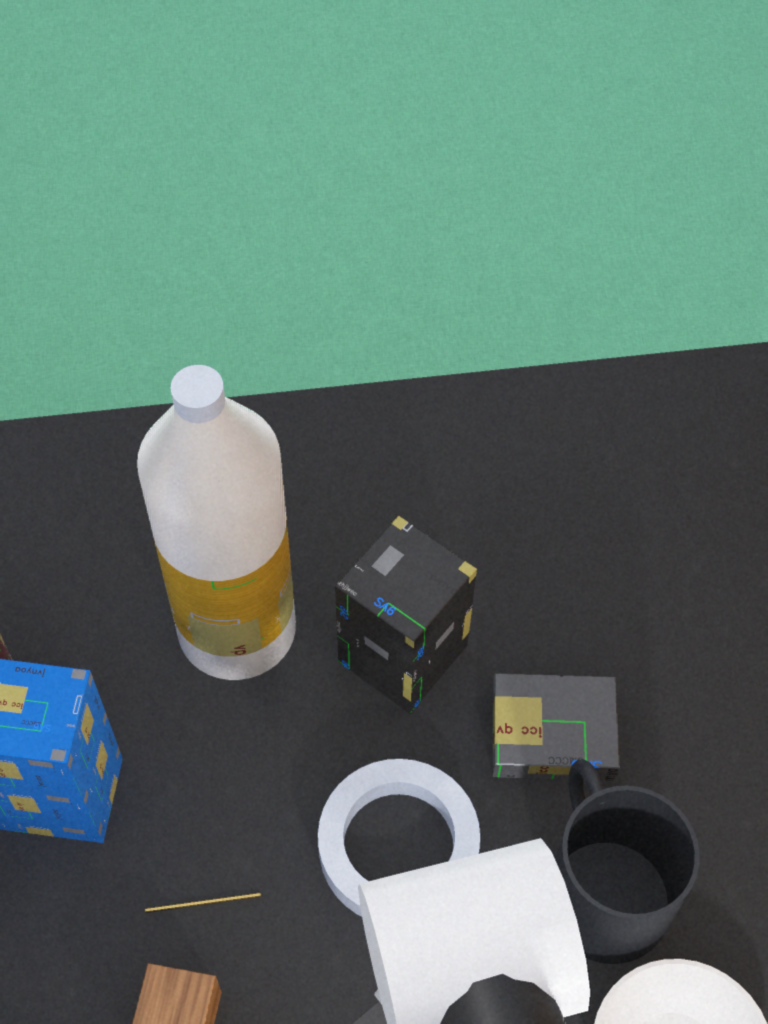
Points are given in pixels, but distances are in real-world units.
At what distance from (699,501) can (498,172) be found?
3.820 feet

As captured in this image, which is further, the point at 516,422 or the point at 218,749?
the point at 516,422

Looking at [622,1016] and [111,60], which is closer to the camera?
[622,1016]

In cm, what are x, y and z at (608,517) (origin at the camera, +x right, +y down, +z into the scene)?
(17.4, 0.4, 122.1)

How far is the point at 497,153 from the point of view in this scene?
2.304 meters

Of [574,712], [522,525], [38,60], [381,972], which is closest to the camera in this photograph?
[381,972]

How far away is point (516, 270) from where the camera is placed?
219.5 centimetres

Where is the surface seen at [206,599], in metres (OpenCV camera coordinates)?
(-0.117, 0.058, 1.041)

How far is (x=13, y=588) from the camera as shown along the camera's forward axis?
118.6 centimetres

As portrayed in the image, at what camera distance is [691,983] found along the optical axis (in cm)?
102.3

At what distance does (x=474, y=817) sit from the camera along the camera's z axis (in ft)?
3.523

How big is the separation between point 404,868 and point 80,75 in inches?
64.89

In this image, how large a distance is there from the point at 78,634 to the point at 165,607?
0.067 m

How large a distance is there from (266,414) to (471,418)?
0.165 metres

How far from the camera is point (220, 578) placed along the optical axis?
1.013 m

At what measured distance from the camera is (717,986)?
101.7 centimetres

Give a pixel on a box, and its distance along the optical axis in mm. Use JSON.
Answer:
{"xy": [404, 613], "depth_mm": 1042}

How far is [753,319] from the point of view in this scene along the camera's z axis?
2155mm
